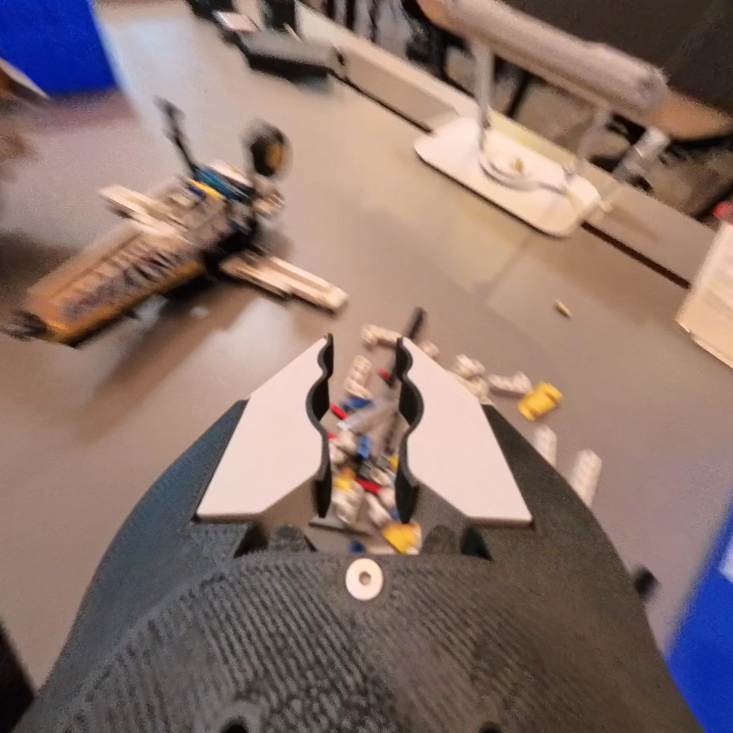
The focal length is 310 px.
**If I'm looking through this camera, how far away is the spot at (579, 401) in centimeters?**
around 25.5 cm

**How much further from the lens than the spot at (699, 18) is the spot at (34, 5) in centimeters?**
around 8.5 cm

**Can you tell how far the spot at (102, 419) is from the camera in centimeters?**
around 19.5 cm

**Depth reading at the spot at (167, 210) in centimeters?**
around 22.1 cm

